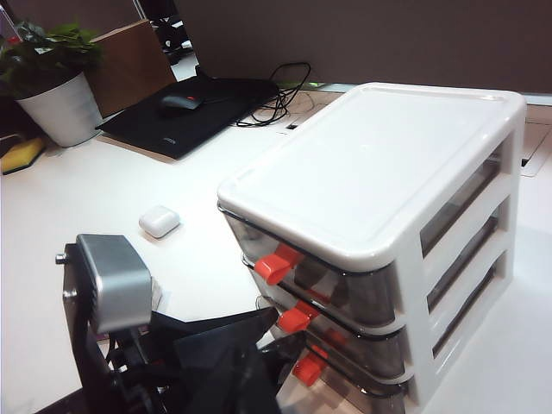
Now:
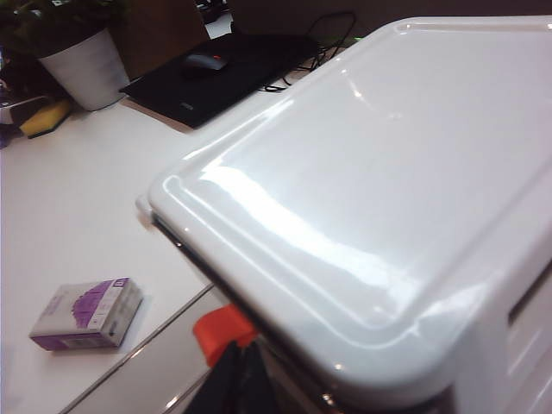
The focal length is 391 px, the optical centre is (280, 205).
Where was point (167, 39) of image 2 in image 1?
[138, 81]
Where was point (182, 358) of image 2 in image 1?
hidden
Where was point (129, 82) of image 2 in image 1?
[103, 120]
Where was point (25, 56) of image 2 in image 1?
[0, 97]
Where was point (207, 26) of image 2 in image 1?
[172, 68]
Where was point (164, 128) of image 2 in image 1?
[147, 161]
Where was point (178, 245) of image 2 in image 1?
[244, 221]
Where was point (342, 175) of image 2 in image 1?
[334, 176]
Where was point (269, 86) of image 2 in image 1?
[240, 122]
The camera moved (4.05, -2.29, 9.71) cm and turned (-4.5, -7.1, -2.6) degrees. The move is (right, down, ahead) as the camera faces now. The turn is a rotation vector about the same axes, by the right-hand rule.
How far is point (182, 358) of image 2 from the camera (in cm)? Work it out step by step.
Match in image 1: hidden, so can't triangulate
Depth by eye ≈ 28.7 cm
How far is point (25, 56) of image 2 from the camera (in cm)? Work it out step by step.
Match in image 1: (0, 97)
Lens distortion: small
With the camera's turn undone = (0, 97) rotated by (4.5, 7.1, 2.6) degrees = (67, 62)
Disparity in x = 67 - 25 = 42 px
Pixels from centre = 67 - 280 = -213 px
Depth = (focal length · move right - pixels from centre · move ahead) / disparity = (391 · 4.05 - (-213) · 9.71) / 42 = (1583.55 - (-2068.23)) / 42 = 3651.78 / 42 = 86.9 cm
